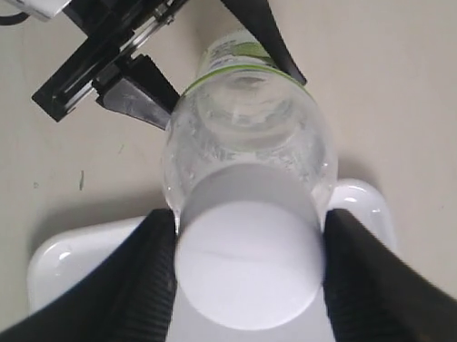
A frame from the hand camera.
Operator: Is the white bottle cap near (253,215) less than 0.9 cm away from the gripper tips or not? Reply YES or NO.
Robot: NO.
